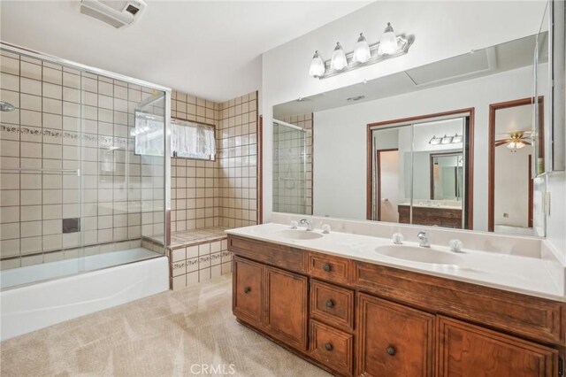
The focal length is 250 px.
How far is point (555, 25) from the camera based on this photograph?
3.39ft

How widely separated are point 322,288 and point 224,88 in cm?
286

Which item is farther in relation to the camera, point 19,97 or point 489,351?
point 19,97

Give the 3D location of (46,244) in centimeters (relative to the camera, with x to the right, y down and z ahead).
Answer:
(-238, 56, 255)

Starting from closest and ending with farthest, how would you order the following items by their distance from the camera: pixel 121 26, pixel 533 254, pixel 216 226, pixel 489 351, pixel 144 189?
pixel 489 351 → pixel 533 254 → pixel 121 26 → pixel 144 189 → pixel 216 226

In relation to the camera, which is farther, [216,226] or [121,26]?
[216,226]

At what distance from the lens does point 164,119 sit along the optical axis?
2924 mm

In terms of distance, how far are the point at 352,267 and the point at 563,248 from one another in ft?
2.74

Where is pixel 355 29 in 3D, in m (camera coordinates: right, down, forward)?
(0.55, -1.19, 1.91)

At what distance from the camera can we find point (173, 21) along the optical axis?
200 centimetres

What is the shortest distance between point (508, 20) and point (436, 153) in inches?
29.8

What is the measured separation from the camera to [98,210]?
2844mm

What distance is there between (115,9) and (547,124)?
2.65 m

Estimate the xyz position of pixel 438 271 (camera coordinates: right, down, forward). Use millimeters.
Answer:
(676, 360, 1105)

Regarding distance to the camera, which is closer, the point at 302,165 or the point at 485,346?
the point at 485,346

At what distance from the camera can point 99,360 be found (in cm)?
165

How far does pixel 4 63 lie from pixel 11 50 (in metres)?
0.59

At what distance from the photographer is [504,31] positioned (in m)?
1.37

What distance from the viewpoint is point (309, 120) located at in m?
2.24

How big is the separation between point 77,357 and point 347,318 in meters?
1.79

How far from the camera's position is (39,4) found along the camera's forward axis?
5.87 feet

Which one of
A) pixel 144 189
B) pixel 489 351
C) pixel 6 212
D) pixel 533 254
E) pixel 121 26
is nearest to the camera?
pixel 489 351

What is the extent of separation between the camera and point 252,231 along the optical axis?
6.70 feet
